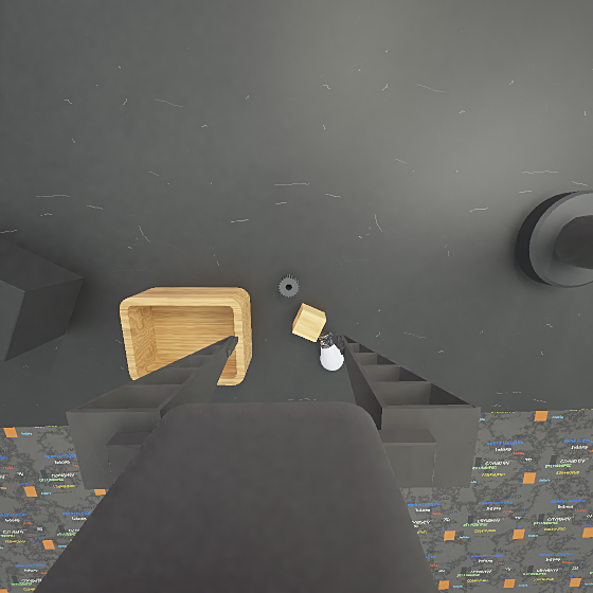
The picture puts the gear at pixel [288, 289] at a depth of 279 millimetres.
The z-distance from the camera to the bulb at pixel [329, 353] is 287 millimetres.
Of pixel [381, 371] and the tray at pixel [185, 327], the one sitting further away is the tray at pixel [185, 327].
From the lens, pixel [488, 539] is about 1278 millimetres away.
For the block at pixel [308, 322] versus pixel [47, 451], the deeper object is pixel [47, 451].
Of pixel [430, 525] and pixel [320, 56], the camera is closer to pixel [320, 56].
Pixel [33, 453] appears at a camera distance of 1191 millimetres.
